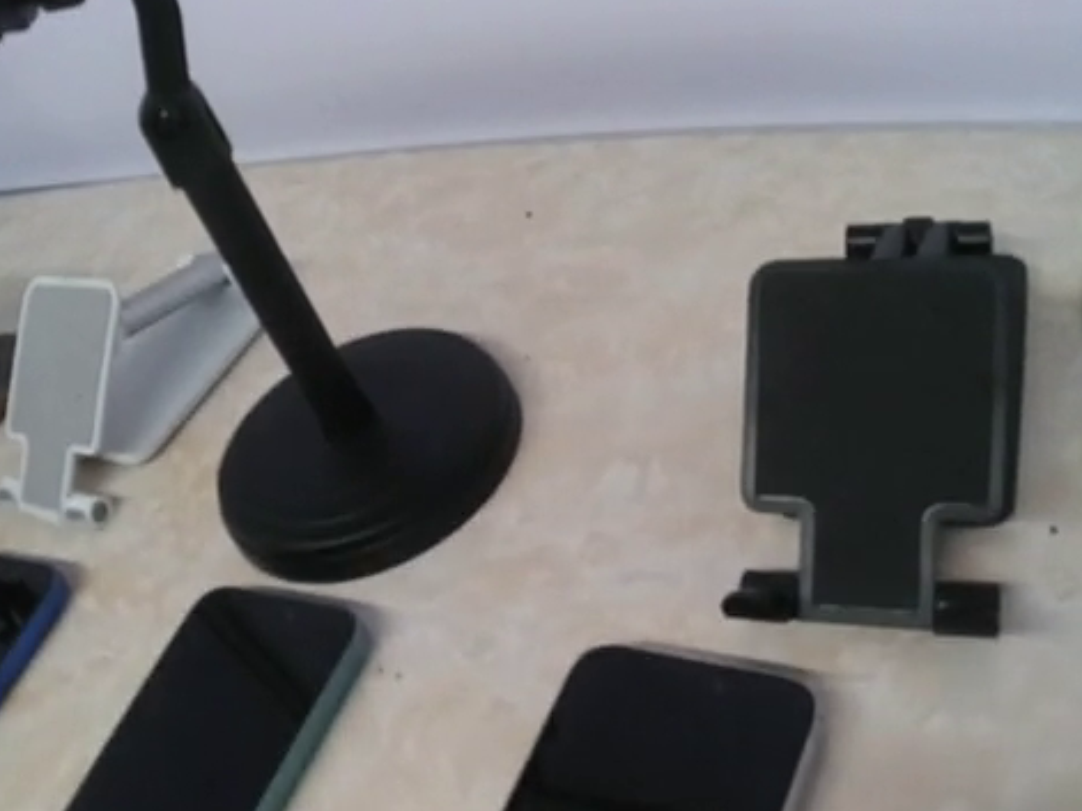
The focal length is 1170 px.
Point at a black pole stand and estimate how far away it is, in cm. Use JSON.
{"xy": [371, 456], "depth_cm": 39.1}
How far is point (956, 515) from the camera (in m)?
0.274
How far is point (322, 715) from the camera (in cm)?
33.6
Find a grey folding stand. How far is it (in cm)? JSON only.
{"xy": [83, 371], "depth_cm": 43.5}
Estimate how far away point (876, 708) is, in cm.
29.2
